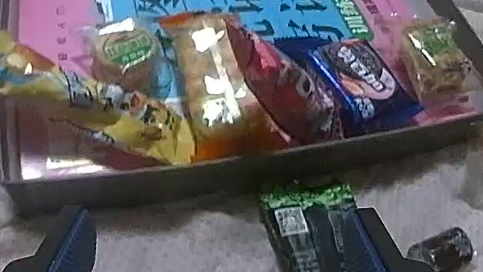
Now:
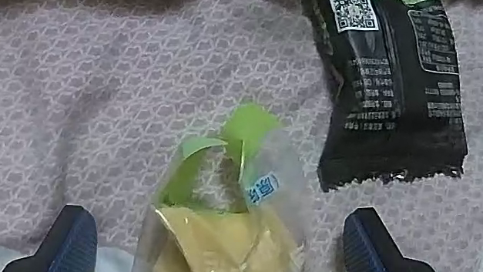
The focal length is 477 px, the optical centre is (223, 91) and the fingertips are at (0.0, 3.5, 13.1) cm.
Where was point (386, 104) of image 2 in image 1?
out of view
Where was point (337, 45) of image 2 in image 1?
[282, 243]
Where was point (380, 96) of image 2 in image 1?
out of view
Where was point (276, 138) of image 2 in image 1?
out of view
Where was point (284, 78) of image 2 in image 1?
[250, 266]
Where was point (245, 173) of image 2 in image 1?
out of view
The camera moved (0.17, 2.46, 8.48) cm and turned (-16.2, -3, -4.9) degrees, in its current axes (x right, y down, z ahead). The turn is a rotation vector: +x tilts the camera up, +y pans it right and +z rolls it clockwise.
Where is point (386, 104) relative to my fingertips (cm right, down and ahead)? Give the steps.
In image 1: out of view, so can't triangulate
Depth by eye ~ 12.7 cm
Right of the camera ~ 4.5 cm
Down from the camera ~ 0.3 cm
Offset = (right, down, depth) - fingertips = (4.5, 0.3, 12.7) - (0.0, 3.5, 13.1) = (4.5, -3.2, -0.4) cm
Between the fingers? no
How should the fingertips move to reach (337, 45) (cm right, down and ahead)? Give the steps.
In image 1: (282, 243)
Lens distortion: too large to triangulate
Depth by eye ~ 13.6 cm
Right of the camera = (x - centre x) * depth / focal length = (337 - 223) * 13.6 / 477 = 3.3 cm
Down from the camera = (y - centre y) * depth / focal length = (45 - 91) * 13.6 / 477 = -1.3 cm
Offset = (right, down, depth) - fingertips = (3.3, -1.3, 13.6) - (0.0, 3.5, 13.1) = (3.3, -4.8, 0.5) cm
Between the fingers? no
